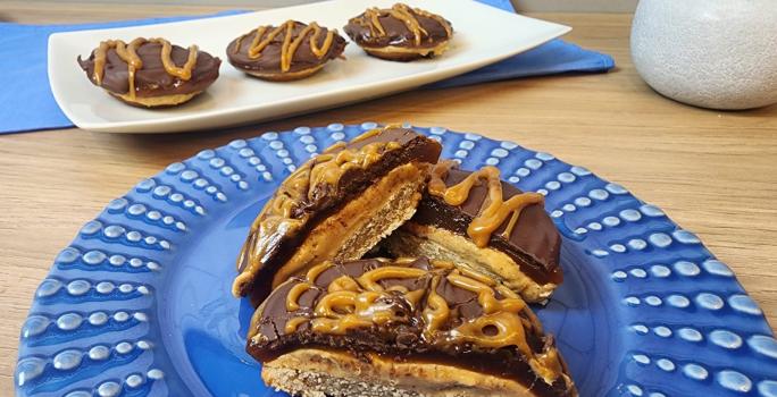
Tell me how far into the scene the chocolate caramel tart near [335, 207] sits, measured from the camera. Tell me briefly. Looks like 26.0cm.
